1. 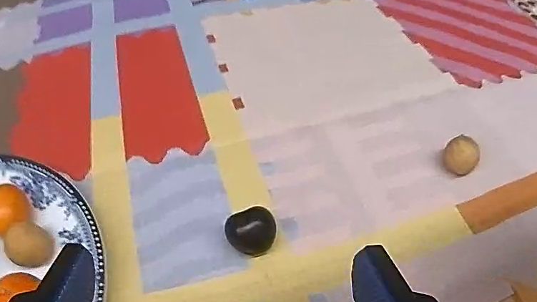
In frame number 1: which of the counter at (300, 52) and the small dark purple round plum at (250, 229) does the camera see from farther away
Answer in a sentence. The counter is the more distant one.
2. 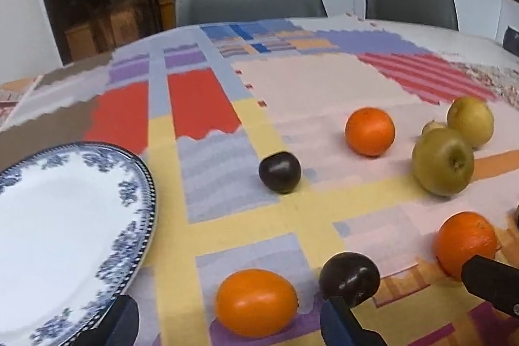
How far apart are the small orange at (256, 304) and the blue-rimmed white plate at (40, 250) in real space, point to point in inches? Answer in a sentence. It comes to 6 inches.
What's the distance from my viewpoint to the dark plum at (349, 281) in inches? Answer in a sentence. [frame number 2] That's 5 inches.
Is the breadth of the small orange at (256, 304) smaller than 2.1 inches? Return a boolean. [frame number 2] True
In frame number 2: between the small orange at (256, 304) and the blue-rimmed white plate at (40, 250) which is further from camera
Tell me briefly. The blue-rimmed white plate, by depth.
